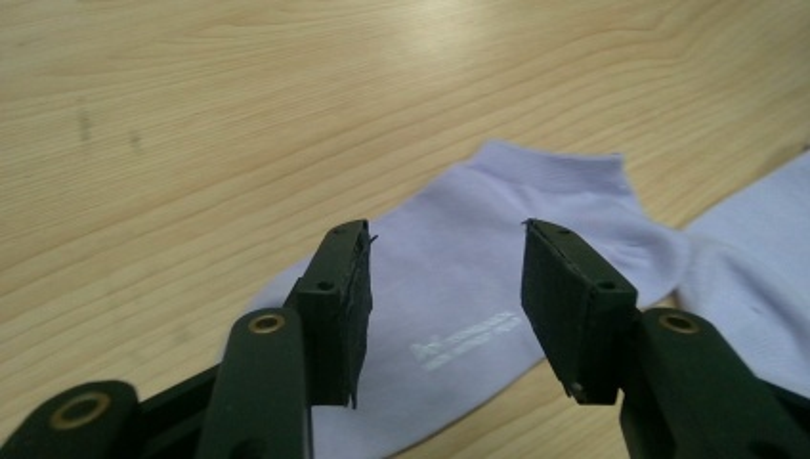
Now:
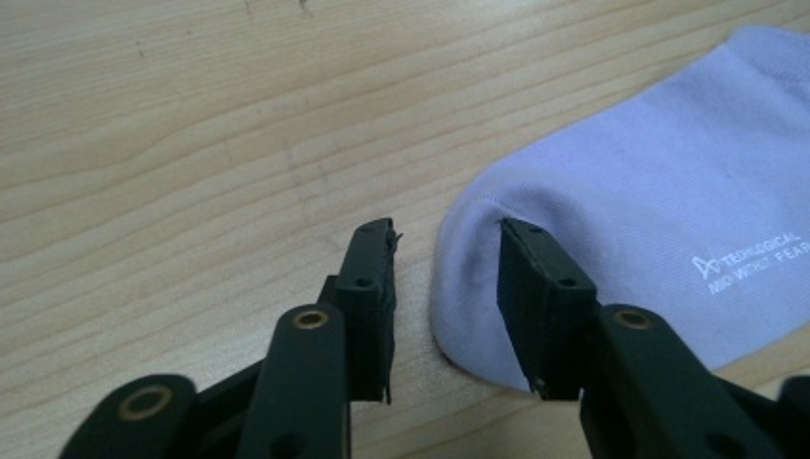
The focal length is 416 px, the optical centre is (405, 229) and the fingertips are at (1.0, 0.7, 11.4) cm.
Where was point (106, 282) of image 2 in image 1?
out of view
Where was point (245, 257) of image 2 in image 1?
[58, 379]
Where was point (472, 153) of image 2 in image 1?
[264, 266]
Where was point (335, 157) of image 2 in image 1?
[149, 279]
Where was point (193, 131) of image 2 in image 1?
[22, 267]
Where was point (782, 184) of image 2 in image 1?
[503, 269]
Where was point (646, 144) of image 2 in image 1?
[404, 245]
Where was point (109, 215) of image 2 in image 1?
out of view
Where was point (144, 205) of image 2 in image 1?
out of view
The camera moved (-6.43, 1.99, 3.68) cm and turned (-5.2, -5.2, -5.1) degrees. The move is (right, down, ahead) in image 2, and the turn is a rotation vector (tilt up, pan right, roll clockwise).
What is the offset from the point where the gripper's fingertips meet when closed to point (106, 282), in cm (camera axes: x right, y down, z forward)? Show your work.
Same point in image 1: out of view, so can't triangulate
Depth ≈ 12.2 cm
Right of the camera = (x - centre x) × depth / focal length = (106 - 405) × 12.2 / 416 = -8.8 cm
Down from the camera = (y - centre y) × depth / focal length = (282 - 229) × 12.2 / 416 = 1.6 cm
Offset = (right, down, depth) - fingertips = (-8.8, 1.6, 12.2) - (1.0, 0.7, 11.4) = (-9.8, 0.9, 0.8) cm
Would closing now pinch that exact spot? no
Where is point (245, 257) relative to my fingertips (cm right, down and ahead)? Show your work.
Same point in image 1: (58, 379)
Lens distortion: small
With the camera's turn undone = (58, 379) rotated by (5.2, 5.2, 5.1) degrees = (116, 302)
Shift in x = 116 - 245 = -129 px
Pixels from centre = 116 - 405 = -289 px
Depth = (focal length × move right - pixels from centre × move ahead) / shift = (416 × (-6.43) - (-289) × 3.68) / (-129) = (-2674.88 - (-1063.52)) / (-129) = -1611.36 / (-129) = 12.5 cm
Right of the camera = (x - centre x) × depth / focal length = (245 - 405) × 12.5 / 416 = -4.8 cm
Down from the camera = (y - centre y) × depth / focal length = (257 - 229) × 12.5 / 416 = 0.8 cm
Offset = (right, down, depth) - fingertips = (-4.8, 0.8, 12.5) - (1.0, 0.7, 11.4) = (-5.8, 0.1, 1.1) cm
Would closing now pinch that exact spot? no
